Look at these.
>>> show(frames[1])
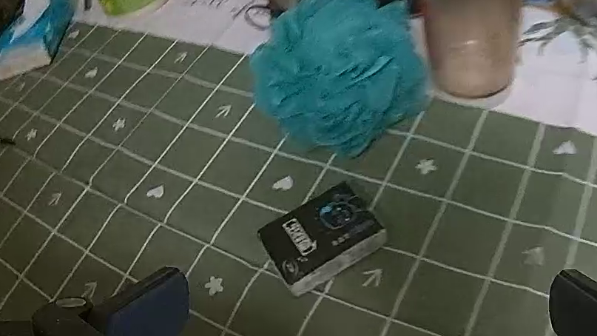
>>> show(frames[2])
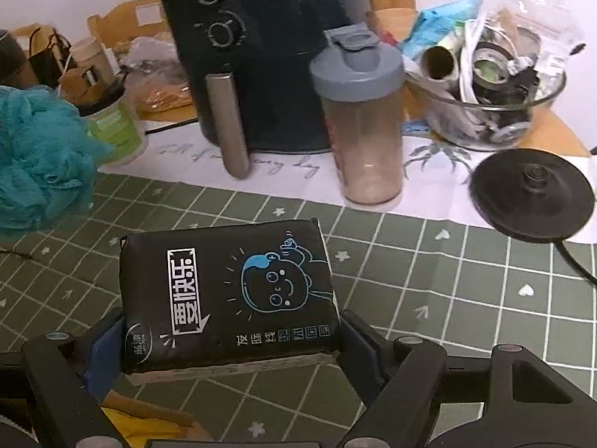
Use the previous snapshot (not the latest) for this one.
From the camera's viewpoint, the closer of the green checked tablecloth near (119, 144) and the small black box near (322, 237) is the small black box.
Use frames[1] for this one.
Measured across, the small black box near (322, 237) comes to 2.9 inches.
